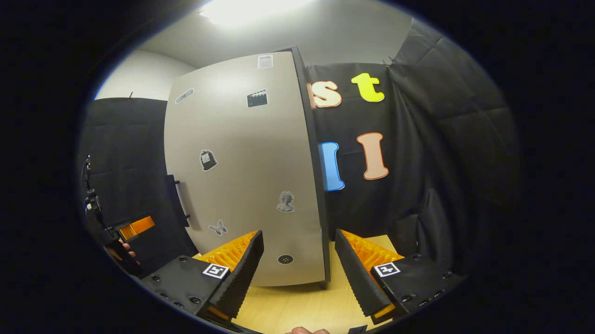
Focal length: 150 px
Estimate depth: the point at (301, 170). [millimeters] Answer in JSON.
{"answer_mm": 287}
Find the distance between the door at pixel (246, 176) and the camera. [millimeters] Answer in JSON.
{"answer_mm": 278}
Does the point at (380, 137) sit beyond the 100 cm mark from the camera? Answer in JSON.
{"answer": false}
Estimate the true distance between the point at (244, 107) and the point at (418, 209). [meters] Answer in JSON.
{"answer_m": 1.007}
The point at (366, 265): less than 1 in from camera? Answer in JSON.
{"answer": false}
